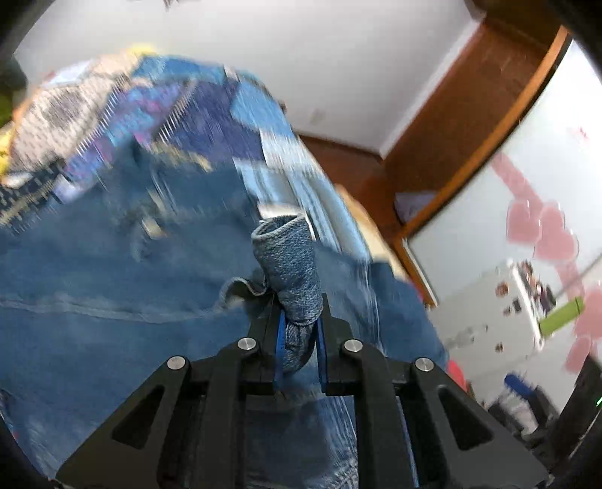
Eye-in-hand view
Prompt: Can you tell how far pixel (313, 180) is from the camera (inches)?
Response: 16.6 inches

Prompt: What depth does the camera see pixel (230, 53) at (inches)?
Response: 35.4 inches

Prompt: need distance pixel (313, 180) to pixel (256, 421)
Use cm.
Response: 38.6 centimetres

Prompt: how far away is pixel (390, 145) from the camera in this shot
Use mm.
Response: 1933 millimetres

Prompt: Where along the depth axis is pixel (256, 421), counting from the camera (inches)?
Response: 5.7 inches

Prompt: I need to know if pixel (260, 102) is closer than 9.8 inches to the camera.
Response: Nope

